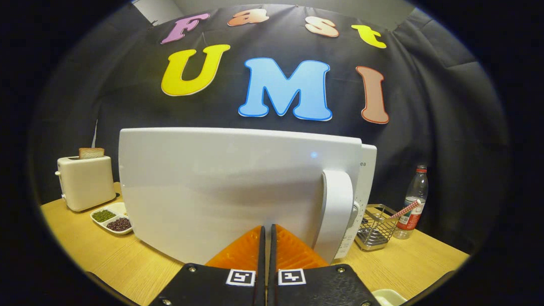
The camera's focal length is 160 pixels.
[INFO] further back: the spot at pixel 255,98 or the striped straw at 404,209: The spot at pixel 255,98
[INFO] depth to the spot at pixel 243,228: 14.3 centimetres
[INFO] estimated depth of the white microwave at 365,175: 19.8 centimetres
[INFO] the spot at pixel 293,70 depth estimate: 56.0 centimetres
